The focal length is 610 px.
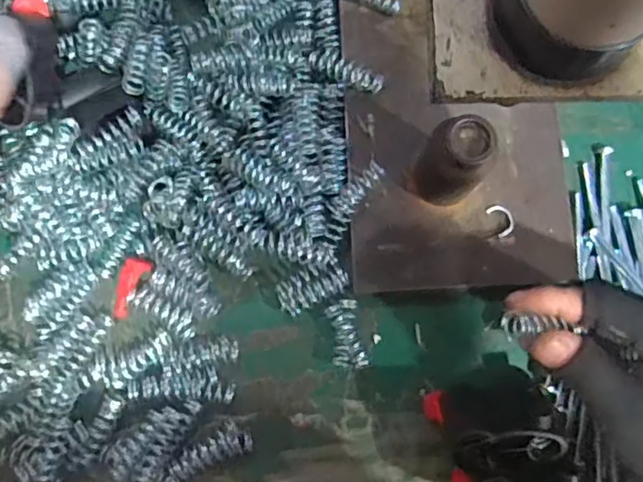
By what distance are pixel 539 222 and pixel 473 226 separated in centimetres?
4.2

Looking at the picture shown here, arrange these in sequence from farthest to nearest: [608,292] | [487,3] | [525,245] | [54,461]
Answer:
1. [525,245]
2. [54,461]
3. [608,292]
4. [487,3]

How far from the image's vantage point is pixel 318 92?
15.77 inches

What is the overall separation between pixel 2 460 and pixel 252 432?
0.148 metres

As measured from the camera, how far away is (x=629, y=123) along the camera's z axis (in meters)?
0.416

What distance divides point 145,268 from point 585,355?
0.262 m

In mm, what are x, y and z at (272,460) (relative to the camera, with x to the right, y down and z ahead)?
(-31, 135, 373)

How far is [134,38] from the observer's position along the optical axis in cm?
39.0

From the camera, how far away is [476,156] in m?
0.326

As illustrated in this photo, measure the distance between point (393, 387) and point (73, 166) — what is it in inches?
9.48

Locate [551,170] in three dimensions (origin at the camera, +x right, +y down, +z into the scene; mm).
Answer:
(150, -46, 396)

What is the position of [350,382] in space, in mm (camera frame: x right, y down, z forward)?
(18, 90, 384)

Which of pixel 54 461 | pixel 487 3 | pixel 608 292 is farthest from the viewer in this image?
pixel 54 461

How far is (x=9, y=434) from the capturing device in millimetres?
365

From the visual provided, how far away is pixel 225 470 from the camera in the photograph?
0.373m

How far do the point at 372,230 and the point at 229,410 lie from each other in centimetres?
14.5

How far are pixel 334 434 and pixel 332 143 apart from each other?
0.604 ft

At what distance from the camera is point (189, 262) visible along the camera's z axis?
0.374 m

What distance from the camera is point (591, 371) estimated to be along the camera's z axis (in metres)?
0.303

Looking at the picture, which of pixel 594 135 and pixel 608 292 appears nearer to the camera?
pixel 608 292

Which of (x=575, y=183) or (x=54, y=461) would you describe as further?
(x=575, y=183)

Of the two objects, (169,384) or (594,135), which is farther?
(594,135)

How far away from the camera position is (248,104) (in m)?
0.398
